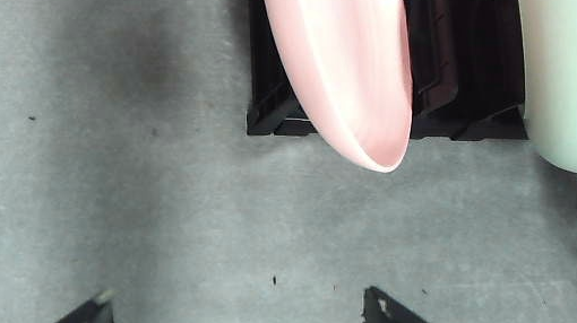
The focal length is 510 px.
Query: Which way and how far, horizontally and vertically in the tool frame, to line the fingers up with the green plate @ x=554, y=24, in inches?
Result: 6.4 right and 2.1 up
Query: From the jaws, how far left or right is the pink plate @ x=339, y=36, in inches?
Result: 2.4 right
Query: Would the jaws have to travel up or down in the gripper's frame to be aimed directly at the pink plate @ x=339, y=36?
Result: up
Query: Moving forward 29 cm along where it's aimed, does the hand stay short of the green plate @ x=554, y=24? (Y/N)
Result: N.
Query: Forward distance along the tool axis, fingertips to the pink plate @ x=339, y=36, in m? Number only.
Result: 0.221
